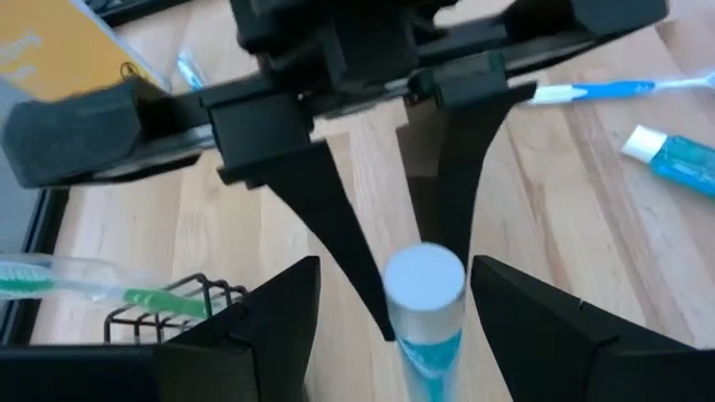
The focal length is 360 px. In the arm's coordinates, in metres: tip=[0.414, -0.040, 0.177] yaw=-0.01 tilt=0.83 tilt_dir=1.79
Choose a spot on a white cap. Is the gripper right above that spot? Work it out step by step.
White cap: at (644, 144)
Going straight down, the gripper lands at: (393, 267)
Offset right in the picture: about 0.164 m
Offset up in the picture: about 0.124 m
Picture right, in the arm's axes = (cos(yaw), sin(yaw)) = (cos(-0.01), sin(-0.01)) = (1.000, -0.010)
Picture up, in the arm's axes = (-sin(yaw), cos(yaw)) = (0.010, 1.000)
Move = offset right * picture right + offset up * picture up = 0.164 * (1.000, -0.010) + 0.124 * (0.010, 1.000) = (0.165, 0.122) m
Goal = tip + move = (0.414, -0.040) + (0.165, 0.122) = (0.579, 0.082) m
Length of the move = sqrt(0.165^2 + 0.122^2) = 0.205 m
Lined up (within 0.02 m)? 0.205 >= 0.02, so no
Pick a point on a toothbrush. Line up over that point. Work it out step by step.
Toothbrush: at (552, 94)
Going straight down, the gripper lands at: (393, 267)
Offset right in the picture: about 0.116 m
Offset up in the picture: about 0.187 m
Picture right, in the arm's axes = (cos(yaw), sin(yaw)) = (cos(-0.01), sin(-0.01)) = (1.000, -0.010)
Picture up, in the arm's axes = (-sin(yaw), cos(yaw)) = (0.010, 1.000)
Move = offset right * picture right + offset up * picture up = 0.116 * (1.000, -0.010) + 0.187 * (0.010, 1.000) = (0.118, 0.186) m
Goal = tip + move = (0.414, -0.040) + (0.118, 0.186) = (0.532, 0.146) m
Length of the move = sqrt(0.118^2 + 0.186^2) = 0.220 m
Lined up before moving (within 0.02 m)? 0.220 >= 0.02, so no
